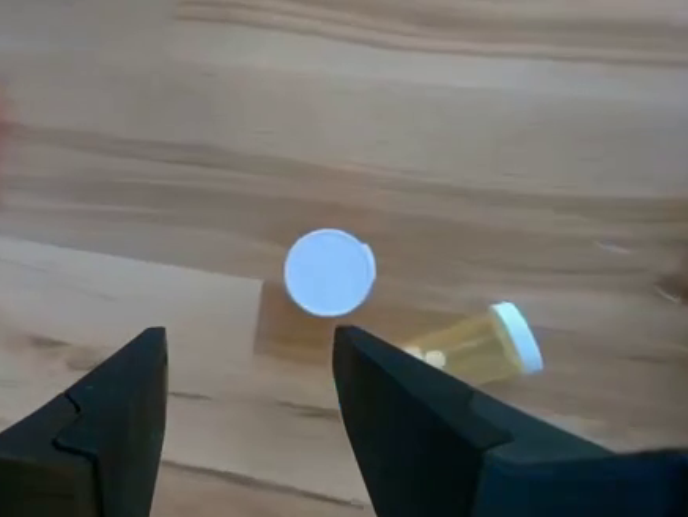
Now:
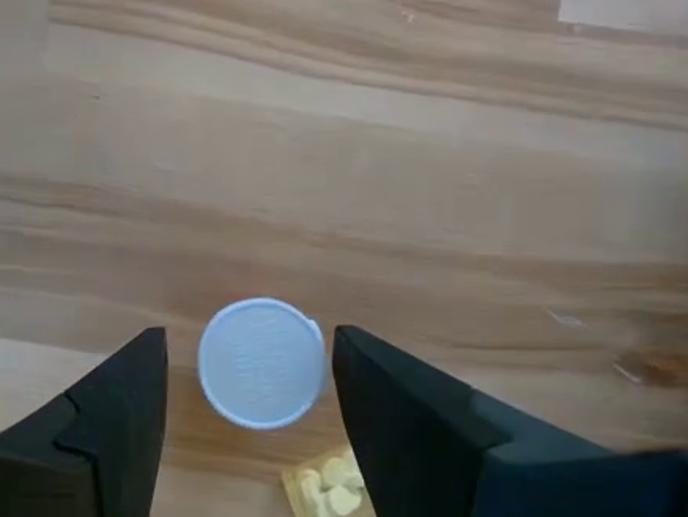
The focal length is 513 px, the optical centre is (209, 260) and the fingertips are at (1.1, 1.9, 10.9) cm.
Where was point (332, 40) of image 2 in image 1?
[406, 15]
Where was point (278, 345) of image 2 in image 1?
[339, 260]
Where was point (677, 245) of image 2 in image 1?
out of view
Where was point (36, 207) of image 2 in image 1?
[168, 164]
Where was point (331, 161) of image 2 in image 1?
[402, 119]
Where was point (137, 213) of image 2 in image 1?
[243, 166]
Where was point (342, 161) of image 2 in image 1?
[411, 118]
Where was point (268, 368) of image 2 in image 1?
[331, 275]
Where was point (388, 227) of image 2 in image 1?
[450, 172]
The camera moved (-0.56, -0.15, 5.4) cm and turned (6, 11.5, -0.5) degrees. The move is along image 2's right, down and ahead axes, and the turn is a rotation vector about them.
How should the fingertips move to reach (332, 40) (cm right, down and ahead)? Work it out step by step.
Same point in image 1: (406, 15)
Lens distortion: small
With the camera's turn undone = (406, 15) rotated by (-6, -11.5, 0.5) degrees = (291, 90)
Disparity in y = 90 - 40 = 50 px
Pixels from centre = 90 - 260 = -170 px
Depth = (focal length * move down - pixels from centre * move ahead) / disparity = (513 * (-0.15) - (-170) * 5.4) / 50 = (-76.95 - (-918)) / 50 = 841.05 / 50 = 16.8 cm
Right of the camera = (x - centre x) * depth / focal length = (332 - 209) * 16.8 / 513 = 4.0 cm
Down from the camera = (y - centre y) * depth / focal length = (40 - 260) * 16.8 / 513 = -7.2 cm
Offset = (right, down, depth) - fingertips = (4.0, -7.2, 16.8) - (1.1, 1.9, 10.9) = (2.9, -9.1, 5.9) cm
If I closed now, would that point be between the fingertips? no
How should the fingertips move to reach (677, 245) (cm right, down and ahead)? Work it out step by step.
Same point in image 1: out of view, so can't triangulate
Depth by eye ≈ 17.0 cm
Right of the camera ≈ 15.7 cm
Down from the camera ≈ -0.5 cm
Offset = (right, down, depth) - fingertips = (15.7, -0.5, 17.0) - (1.1, 1.9, 10.9) = (14.6, -2.4, 6.1) cm
If I closed now, would that point be between the fingertips? no
